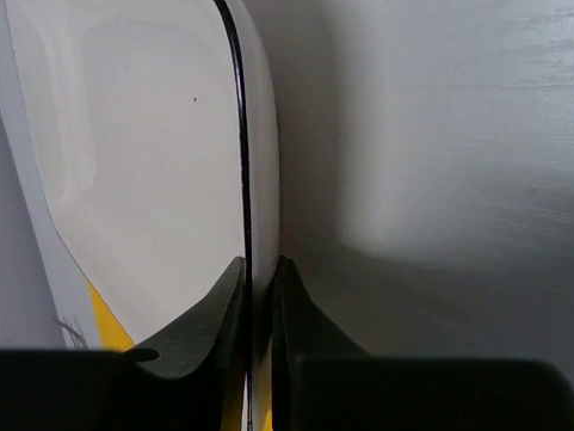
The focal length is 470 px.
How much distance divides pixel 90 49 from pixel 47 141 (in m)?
0.098

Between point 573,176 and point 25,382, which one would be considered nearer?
point 25,382

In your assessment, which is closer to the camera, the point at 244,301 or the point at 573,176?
the point at 573,176

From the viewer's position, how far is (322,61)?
4.77 inches

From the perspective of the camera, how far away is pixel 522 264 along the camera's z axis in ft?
0.304

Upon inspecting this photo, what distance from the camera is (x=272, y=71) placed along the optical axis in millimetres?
138

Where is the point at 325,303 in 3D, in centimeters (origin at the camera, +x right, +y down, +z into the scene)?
(1.2, 2.8, 14.8)

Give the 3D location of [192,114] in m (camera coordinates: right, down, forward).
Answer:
(-0.033, -0.035, 0.162)

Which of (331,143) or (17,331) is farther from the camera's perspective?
(17,331)

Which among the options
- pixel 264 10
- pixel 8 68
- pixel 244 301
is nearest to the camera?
pixel 244 301

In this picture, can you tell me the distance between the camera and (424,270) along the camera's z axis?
113mm

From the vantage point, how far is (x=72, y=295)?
521mm

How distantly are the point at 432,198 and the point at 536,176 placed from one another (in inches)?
0.93

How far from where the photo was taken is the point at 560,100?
3.15 inches

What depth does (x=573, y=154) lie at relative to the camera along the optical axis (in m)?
0.080

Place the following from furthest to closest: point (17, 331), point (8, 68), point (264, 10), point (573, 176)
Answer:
point (17, 331), point (8, 68), point (264, 10), point (573, 176)

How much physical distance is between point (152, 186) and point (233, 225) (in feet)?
0.196

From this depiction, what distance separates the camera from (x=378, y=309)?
129 millimetres

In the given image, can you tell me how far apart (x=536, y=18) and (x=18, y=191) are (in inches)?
28.55

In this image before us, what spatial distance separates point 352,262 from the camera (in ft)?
0.434

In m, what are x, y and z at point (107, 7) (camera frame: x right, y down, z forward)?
(-0.071, -0.083, 0.184)

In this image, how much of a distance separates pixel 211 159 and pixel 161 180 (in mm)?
43

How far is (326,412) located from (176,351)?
49mm
